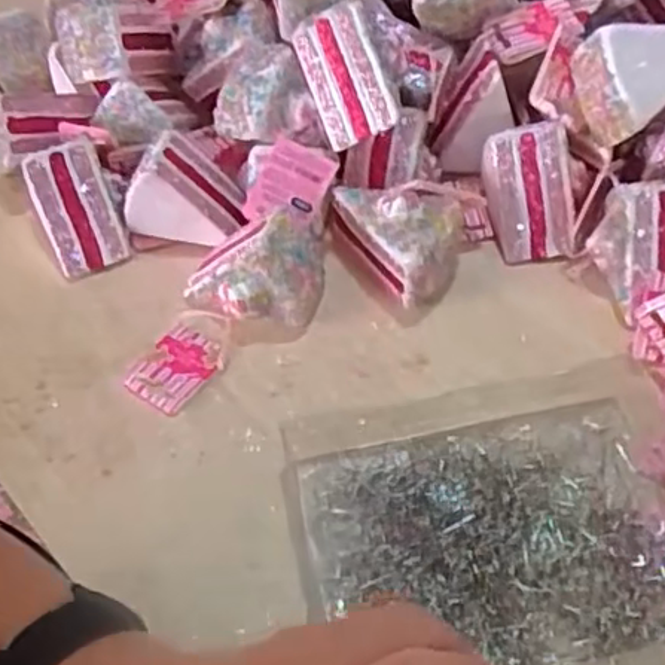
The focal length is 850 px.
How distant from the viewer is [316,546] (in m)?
0.48

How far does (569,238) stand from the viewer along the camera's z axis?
0.59m

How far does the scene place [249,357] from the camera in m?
0.57

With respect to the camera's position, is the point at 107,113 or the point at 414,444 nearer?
the point at 414,444

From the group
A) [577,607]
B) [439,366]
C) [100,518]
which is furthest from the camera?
[439,366]

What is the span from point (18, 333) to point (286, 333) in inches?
7.57

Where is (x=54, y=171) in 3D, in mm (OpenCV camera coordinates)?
(-201, -116, 612)

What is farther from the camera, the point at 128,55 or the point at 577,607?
the point at 128,55

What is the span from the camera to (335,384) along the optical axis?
557 mm

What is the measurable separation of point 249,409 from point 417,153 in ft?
0.77

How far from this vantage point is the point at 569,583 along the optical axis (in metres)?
0.46

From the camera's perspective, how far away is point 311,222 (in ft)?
1.95

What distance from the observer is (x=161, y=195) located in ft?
2.00

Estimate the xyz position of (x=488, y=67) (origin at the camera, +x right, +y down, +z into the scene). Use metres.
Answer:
(0.109, -0.185, 0.608)

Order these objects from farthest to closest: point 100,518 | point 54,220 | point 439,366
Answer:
point 54,220
point 439,366
point 100,518

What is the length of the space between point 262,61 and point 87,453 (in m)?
0.31

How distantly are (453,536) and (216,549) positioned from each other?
13.7 cm

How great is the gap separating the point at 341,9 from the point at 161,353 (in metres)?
0.27

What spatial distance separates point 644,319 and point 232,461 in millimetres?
273

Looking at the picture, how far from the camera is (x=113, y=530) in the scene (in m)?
0.50

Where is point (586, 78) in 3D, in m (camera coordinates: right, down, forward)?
(0.169, -0.169, 0.582)

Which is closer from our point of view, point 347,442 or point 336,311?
point 347,442

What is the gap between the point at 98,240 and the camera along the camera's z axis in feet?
2.05
